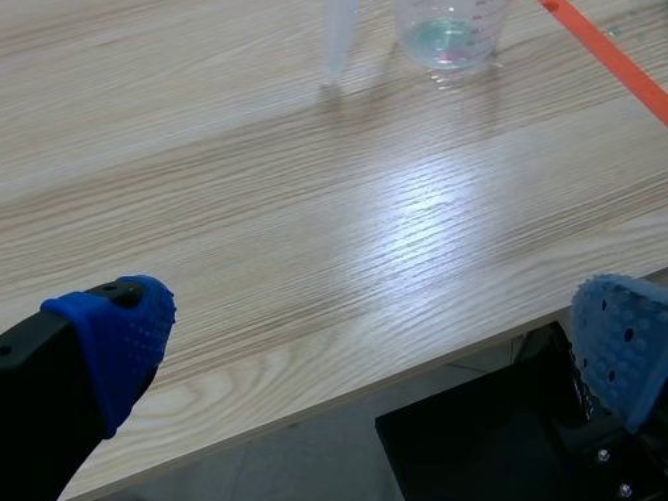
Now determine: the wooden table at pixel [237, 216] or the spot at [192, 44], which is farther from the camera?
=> The spot at [192, 44].
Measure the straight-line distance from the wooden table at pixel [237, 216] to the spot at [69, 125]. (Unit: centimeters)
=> 16 centimeters.
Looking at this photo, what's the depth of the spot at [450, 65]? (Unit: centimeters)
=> 37 centimeters.
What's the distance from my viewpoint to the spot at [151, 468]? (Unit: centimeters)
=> 24 centimeters.
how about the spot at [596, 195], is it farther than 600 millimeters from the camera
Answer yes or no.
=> No.
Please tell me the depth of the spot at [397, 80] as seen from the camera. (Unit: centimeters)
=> 37 centimeters.
